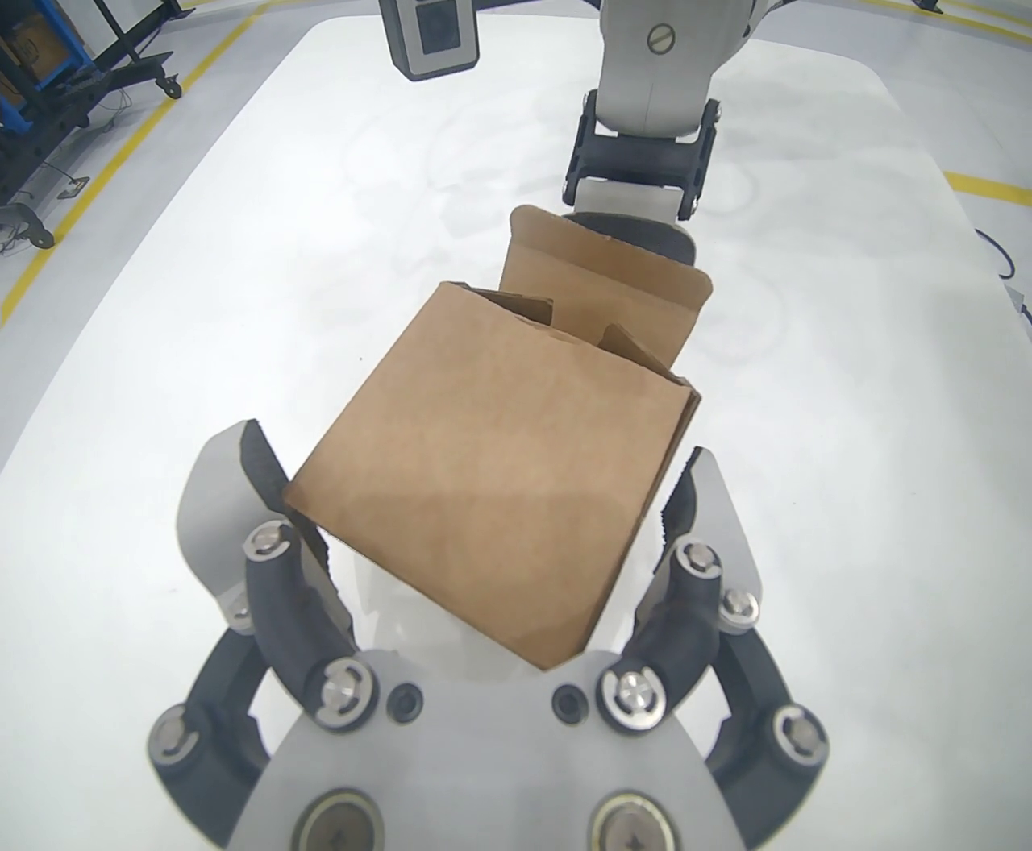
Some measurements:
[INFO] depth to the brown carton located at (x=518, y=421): 0.100 meters
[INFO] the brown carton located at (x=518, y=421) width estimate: 0.080 meters
